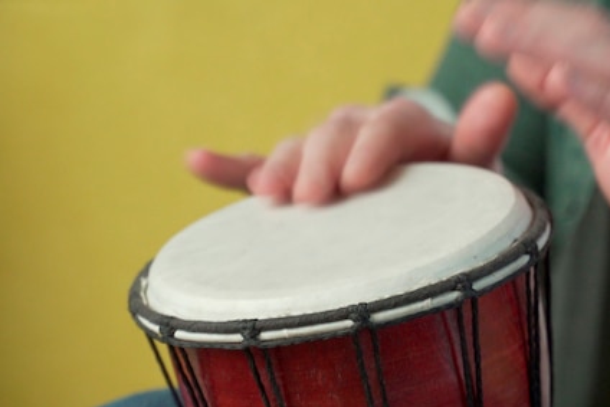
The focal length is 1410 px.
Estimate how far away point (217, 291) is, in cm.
67.4
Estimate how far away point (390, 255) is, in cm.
67.6
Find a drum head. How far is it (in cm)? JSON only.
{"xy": [337, 248], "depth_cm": 69.6}
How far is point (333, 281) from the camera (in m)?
0.662
